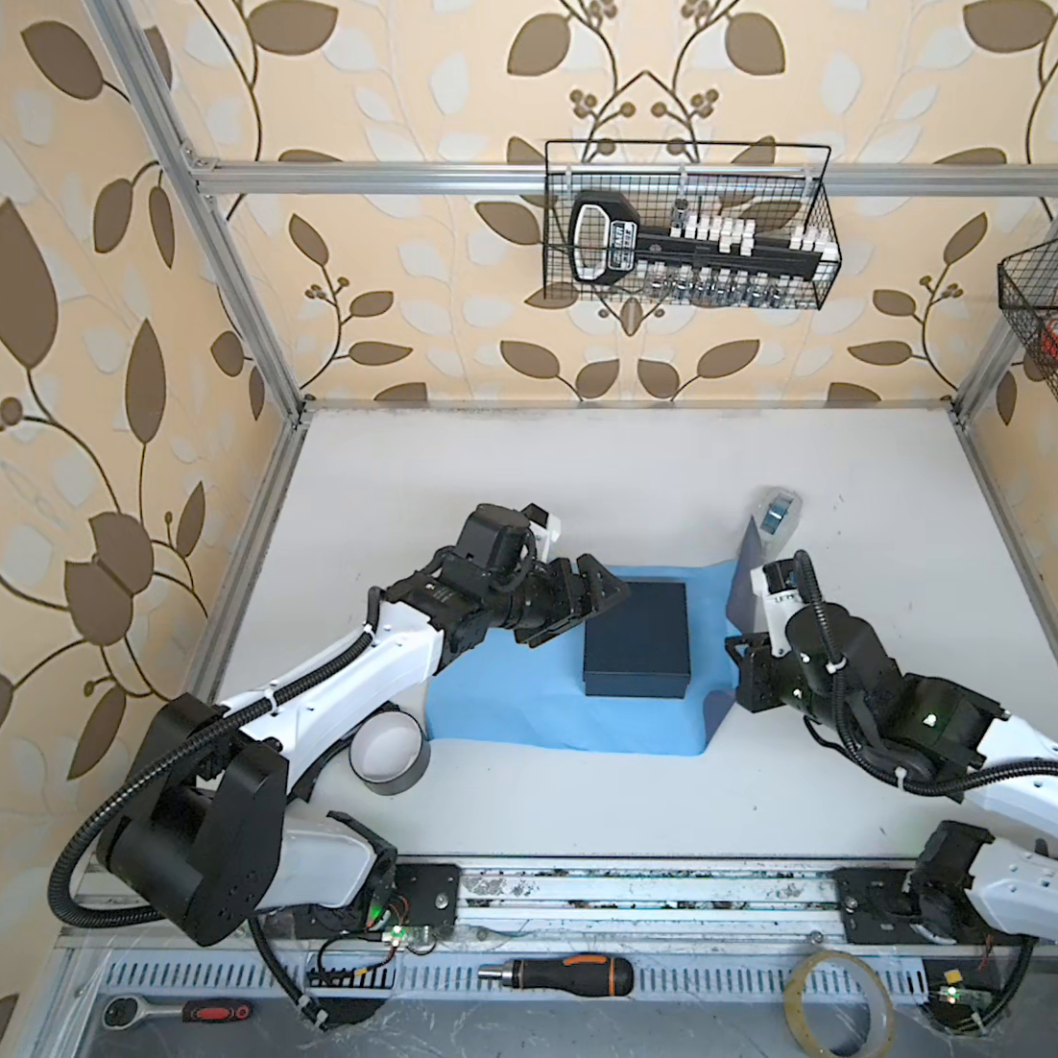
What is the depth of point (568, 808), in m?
0.893
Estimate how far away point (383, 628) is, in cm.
57.1
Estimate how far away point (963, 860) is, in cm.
64.8
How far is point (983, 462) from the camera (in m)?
1.209
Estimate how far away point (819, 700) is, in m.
0.611
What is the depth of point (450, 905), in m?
0.750
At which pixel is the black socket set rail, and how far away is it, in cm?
(731, 254), 83.0 cm
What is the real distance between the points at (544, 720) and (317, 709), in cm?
44.9
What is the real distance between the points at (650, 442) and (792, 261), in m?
0.458
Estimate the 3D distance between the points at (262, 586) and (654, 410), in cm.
69.1
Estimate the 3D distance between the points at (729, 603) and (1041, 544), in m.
0.587
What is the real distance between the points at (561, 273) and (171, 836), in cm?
72.5
